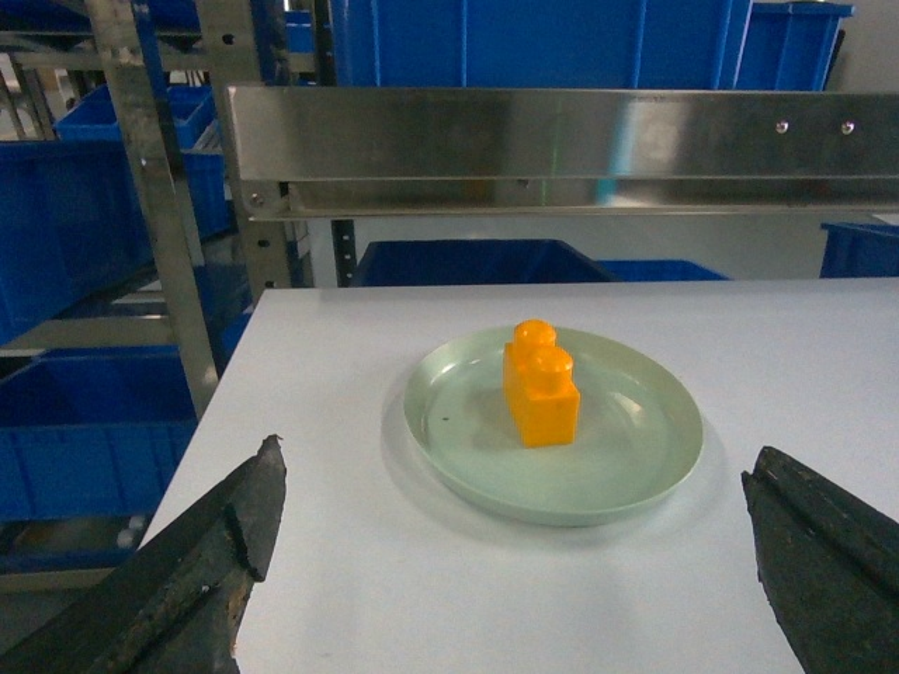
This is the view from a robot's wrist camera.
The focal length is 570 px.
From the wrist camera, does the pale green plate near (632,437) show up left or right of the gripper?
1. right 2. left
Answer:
1. right
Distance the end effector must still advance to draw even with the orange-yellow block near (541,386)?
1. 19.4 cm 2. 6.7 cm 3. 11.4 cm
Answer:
1. 19.4 cm
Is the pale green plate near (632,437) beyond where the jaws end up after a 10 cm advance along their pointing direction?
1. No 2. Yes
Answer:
2. Yes
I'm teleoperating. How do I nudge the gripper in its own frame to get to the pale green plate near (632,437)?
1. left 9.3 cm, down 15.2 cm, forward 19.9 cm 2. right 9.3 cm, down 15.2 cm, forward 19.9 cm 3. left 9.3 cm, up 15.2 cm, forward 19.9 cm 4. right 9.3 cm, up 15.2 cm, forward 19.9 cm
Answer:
2. right 9.3 cm, down 15.2 cm, forward 19.9 cm
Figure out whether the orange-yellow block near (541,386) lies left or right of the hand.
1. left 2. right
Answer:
2. right
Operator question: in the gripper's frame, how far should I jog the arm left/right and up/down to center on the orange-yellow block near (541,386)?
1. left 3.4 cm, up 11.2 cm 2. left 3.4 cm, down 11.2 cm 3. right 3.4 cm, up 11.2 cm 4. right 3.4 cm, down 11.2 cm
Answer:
4. right 3.4 cm, down 11.2 cm
